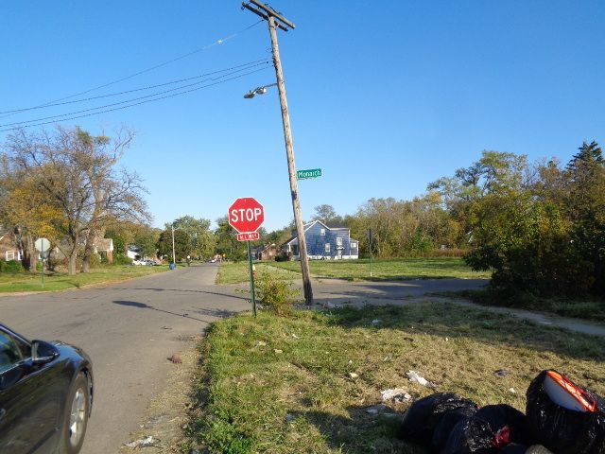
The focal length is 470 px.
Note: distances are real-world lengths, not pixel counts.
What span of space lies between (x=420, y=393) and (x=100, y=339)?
7179 millimetres

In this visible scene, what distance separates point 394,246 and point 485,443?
2559 inches

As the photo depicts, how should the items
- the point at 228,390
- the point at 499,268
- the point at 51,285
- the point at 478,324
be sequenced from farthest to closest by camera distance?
1. the point at 51,285
2. the point at 499,268
3. the point at 478,324
4. the point at 228,390

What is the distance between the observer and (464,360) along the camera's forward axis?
664cm

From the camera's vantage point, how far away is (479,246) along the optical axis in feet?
53.3

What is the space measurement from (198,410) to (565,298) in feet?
39.7

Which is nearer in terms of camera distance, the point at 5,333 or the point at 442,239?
the point at 5,333

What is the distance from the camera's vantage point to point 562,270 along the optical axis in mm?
14031

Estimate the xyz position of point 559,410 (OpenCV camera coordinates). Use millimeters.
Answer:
(1670, 1190, 3082)

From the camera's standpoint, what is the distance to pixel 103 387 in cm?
634

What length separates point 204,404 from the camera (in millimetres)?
5352

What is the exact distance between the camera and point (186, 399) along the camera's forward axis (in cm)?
574

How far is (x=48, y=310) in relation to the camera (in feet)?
50.2

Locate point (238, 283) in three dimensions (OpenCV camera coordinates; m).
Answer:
(-3.60, 3.17, 26.70)

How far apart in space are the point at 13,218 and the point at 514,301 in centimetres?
3706

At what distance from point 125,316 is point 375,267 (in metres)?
29.9

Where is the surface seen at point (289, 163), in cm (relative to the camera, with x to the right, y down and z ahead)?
(-36, -181, 1341)

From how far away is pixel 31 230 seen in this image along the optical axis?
38344 mm

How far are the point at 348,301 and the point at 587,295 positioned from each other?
6999 mm

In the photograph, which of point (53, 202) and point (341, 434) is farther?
point (53, 202)

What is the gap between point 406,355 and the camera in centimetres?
698

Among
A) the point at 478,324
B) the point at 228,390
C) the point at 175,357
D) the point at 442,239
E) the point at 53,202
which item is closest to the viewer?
the point at 228,390

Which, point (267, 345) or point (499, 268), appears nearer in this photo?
point (267, 345)
